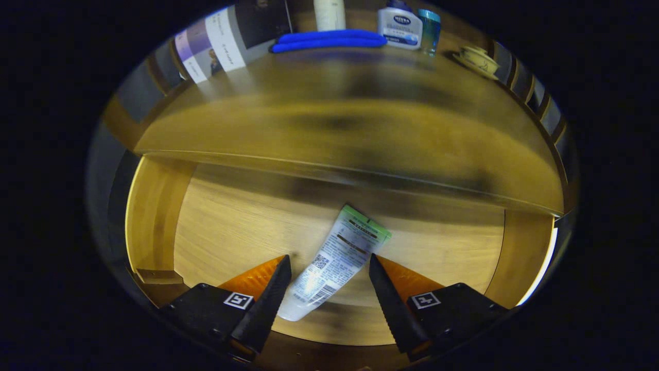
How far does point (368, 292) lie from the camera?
0.484 ft

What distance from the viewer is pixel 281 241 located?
0.172 metres

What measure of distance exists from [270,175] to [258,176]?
1.7cm

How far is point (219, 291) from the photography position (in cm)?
6.4

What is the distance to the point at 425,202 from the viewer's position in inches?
6.84

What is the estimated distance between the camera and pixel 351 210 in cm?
17.5

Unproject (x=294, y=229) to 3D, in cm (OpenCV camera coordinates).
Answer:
(-4.1, 4.6, 17.6)

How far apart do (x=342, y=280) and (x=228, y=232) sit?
149 mm

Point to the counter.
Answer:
[334,123]

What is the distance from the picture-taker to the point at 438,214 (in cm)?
16.7

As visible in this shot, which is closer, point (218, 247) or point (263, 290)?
point (263, 290)

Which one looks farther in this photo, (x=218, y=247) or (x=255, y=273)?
(x=218, y=247)

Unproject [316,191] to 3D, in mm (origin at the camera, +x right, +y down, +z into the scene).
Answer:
(-19, -1, 190)

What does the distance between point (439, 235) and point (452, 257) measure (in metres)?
0.039

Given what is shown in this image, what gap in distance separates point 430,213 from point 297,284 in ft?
0.556

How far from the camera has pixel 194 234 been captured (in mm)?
176

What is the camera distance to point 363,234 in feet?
0.541

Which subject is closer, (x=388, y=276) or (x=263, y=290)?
(x=263, y=290)
